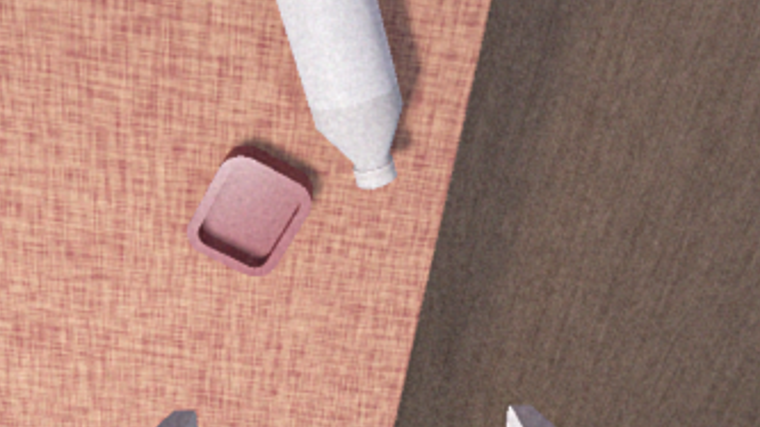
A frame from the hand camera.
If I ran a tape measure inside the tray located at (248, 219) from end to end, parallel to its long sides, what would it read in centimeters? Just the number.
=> 7.4
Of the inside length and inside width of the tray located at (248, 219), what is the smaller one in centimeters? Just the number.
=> 5.8
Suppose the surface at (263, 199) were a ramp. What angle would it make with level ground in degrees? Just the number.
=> 0
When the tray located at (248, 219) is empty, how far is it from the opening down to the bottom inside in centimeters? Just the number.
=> 1.7
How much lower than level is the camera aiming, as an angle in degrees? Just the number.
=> 64
